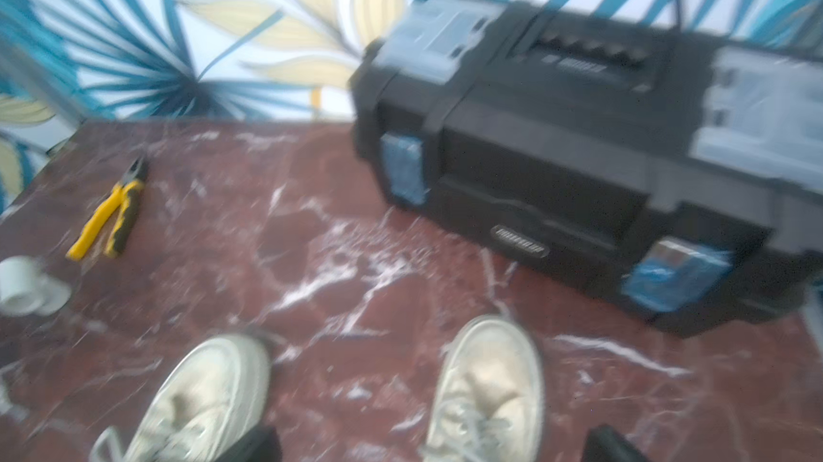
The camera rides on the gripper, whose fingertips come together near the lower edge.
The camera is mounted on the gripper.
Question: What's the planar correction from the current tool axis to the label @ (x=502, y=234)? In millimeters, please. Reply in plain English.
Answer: The sideways and vertical offset from the gripper's axis to the label @ (x=502, y=234) is 77 mm to the right and 49 mm down.

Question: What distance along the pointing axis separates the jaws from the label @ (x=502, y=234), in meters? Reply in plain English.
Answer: In the gripper's forward direction, the gap from the tips to the label @ (x=502, y=234) measures 0.263 m.

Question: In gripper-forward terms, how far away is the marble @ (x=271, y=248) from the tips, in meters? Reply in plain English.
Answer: Along the gripper's pointing direction, the marble @ (x=271, y=248) lies ahead of the fingertips by 0.336 m.

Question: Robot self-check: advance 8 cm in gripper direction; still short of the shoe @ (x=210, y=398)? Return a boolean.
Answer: True

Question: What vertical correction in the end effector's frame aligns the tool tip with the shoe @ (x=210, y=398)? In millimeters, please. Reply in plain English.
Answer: The up/down move of the end effector in its own frame that lines it up with the shoe @ (x=210, y=398) is 167 mm down.

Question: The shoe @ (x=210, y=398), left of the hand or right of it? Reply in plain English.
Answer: The shoe @ (x=210, y=398) lies to the gripper's left.

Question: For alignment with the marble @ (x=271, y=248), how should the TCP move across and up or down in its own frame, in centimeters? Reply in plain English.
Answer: Aligning the claw with the marble @ (x=271, y=248) in the gripper's own frame takes 21.7 cm to the left and 9.9 cm down.

